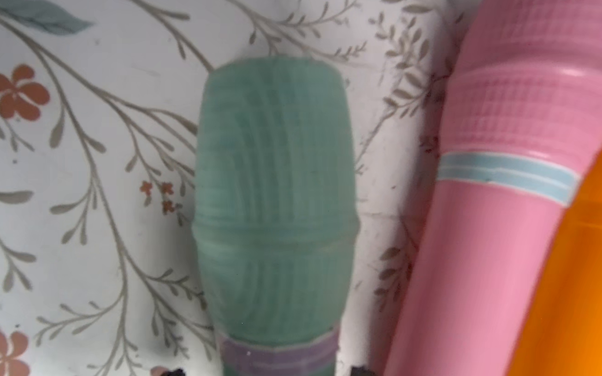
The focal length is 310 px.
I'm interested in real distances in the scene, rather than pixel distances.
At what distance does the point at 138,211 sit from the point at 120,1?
0.199 ft

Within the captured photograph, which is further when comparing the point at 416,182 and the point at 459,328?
the point at 416,182

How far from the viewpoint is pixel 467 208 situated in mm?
108

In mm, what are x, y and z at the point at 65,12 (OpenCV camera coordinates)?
(-70, -49, 88)

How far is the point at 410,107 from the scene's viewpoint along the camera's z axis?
0.128m

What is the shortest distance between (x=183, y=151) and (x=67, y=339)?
68 millimetres

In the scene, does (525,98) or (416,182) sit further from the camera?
(416,182)

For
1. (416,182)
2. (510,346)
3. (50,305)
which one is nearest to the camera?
(50,305)

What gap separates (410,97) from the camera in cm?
12.8

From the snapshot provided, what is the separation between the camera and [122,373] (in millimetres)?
95

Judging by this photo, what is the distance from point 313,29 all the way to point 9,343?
0.139 meters

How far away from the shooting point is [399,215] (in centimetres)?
12.8

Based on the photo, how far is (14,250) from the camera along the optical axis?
0.084 metres

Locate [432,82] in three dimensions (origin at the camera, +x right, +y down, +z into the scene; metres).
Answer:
(0.050, -0.038, 0.131)

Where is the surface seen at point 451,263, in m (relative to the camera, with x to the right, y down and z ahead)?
(0.049, 0.024, 0.108)

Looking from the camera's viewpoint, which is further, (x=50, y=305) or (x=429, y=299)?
(x=429, y=299)

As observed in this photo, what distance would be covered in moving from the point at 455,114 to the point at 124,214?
115mm

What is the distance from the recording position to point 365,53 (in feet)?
0.395

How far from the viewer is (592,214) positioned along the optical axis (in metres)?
0.126

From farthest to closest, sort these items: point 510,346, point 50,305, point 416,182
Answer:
point 416,182 → point 510,346 → point 50,305

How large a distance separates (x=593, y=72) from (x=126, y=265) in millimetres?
145

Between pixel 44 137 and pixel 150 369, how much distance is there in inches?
3.09

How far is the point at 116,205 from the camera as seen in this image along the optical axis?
9.3cm
